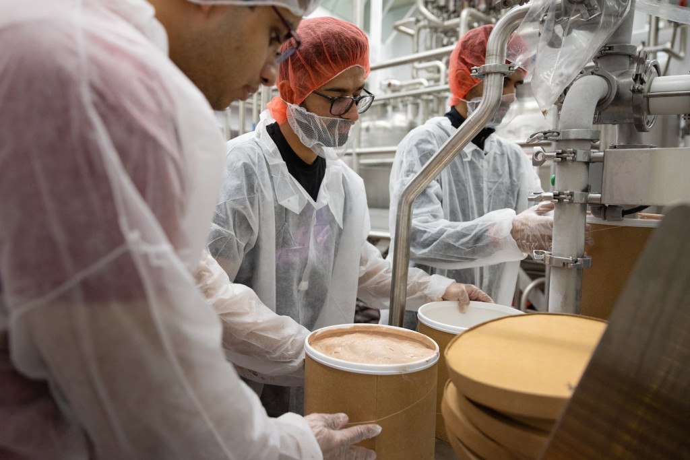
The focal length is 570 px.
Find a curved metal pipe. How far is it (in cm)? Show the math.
Location: (447, 156)
Opposite edges: (389, 322), (518, 7)
Apparent span = √((518 - 389)² + (322 - 7)²) = 340 px
True span ≈ 60.4 cm
Depth = focal length · true span / apparent span = 570 · 60.4 / 340 = 101.3 cm
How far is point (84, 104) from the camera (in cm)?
57.3
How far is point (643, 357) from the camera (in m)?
0.60
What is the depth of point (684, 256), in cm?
57.6
